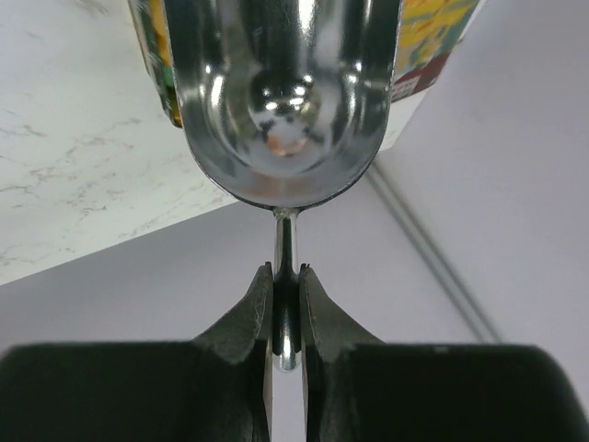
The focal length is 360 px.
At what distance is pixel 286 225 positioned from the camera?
0.131 m

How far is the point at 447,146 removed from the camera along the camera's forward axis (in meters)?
0.515

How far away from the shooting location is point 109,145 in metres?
0.314

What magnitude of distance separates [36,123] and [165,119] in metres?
0.096

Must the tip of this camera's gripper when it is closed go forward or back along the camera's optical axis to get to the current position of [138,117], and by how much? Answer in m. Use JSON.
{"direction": "forward", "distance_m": 0.154}

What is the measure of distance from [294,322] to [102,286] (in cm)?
46.2

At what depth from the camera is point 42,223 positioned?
356 millimetres

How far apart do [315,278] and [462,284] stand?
527 mm

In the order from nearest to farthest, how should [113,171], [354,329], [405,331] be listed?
[354,329] → [113,171] → [405,331]

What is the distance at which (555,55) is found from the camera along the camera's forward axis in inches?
14.10

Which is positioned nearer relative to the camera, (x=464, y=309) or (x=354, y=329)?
(x=354, y=329)

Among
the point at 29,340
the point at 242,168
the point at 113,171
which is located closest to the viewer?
the point at 242,168

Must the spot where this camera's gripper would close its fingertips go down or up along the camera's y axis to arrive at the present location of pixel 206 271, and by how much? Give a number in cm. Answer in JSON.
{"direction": "down", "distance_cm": 5.1}

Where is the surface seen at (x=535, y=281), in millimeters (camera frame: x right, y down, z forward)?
(311, 76, 457)

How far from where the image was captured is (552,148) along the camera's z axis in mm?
388

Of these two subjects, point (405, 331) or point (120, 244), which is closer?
point (120, 244)

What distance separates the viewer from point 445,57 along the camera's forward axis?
41.7 centimetres

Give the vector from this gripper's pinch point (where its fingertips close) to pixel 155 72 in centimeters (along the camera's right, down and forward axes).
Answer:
(-8.5, -11.5, 7.5)

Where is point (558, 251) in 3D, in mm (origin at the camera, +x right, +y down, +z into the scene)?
(311, 35, 418)

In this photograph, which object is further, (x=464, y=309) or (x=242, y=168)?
(x=464, y=309)

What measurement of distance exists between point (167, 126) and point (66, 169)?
0.094 metres

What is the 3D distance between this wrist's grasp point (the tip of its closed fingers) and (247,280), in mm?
393

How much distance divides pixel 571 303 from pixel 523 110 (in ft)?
0.769

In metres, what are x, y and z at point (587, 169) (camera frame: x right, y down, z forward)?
(0.301, -0.053, 0.364)

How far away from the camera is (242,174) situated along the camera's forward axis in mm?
128

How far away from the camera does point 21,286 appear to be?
43.7 centimetres

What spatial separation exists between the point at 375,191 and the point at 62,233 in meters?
0.482
